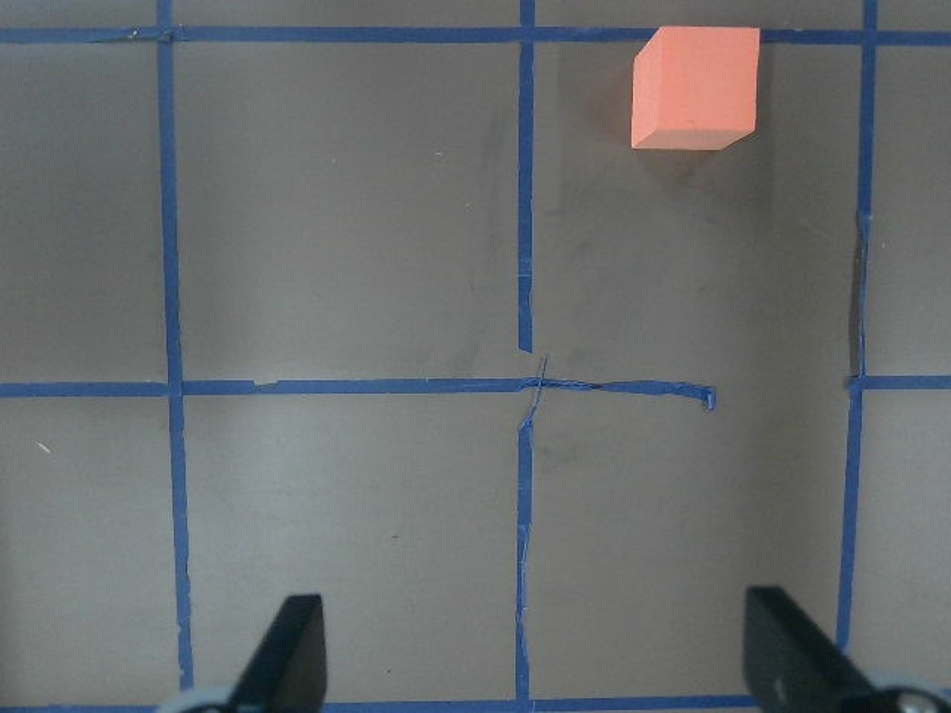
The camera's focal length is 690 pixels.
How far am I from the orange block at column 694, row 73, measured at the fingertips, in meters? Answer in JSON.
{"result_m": 0.361}
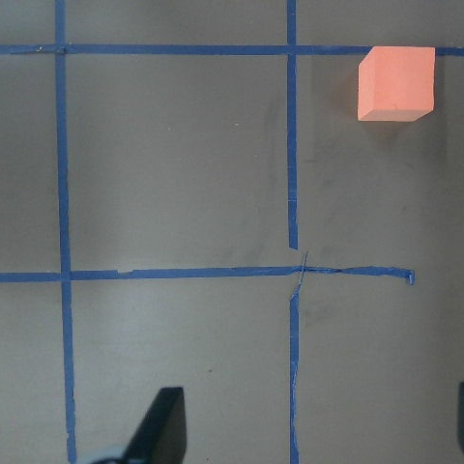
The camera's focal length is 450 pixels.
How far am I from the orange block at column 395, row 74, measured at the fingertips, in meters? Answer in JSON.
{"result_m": 0.354}
